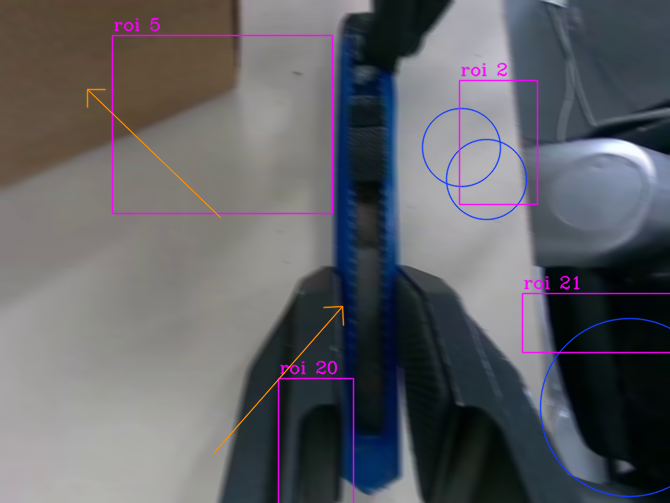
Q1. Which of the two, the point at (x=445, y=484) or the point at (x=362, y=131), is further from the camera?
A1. The point at (x=362, y=131)

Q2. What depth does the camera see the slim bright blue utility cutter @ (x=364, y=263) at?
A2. ~9.8 cm

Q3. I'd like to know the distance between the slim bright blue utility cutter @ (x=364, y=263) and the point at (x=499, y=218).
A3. ~5.2 cm

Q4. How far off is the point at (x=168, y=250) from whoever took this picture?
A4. ~10.9 cm

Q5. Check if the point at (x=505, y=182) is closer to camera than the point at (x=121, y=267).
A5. No

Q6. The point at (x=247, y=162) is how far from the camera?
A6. ~11.6 cm

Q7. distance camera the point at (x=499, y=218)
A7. ~12.5 cm

